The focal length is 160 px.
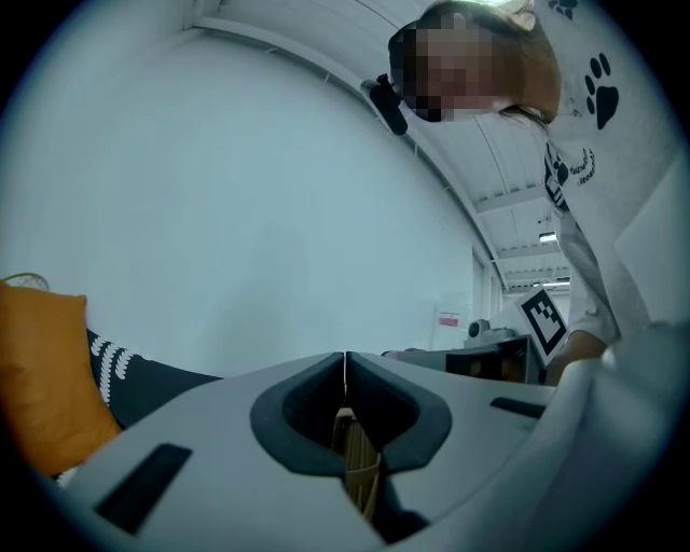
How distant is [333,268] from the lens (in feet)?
2.839

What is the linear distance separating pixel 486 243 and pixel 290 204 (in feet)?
12.478

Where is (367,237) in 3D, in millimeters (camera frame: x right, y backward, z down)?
(137, -1027, -238)

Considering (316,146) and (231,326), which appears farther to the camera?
(316,146)

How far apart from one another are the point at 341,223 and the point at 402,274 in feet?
1.966

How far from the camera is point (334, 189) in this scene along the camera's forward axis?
0.931 meters

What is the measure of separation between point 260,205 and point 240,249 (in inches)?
9.11

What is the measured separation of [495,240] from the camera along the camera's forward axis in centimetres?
282.3

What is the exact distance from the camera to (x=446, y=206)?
1.886m

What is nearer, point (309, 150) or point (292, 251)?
point (292, 251)

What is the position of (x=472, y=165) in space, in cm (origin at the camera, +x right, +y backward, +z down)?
(171.0, -162.3, -147.5)

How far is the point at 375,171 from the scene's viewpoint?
1.170m

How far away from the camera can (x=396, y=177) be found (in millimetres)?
1317

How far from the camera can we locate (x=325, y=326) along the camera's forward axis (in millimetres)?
795

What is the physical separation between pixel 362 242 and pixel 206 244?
817 millimetres

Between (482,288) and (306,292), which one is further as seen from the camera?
(482,288)

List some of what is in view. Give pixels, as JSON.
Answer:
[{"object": "tan strap", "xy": [356, 463]}]

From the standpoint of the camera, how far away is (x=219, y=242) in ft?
1.866
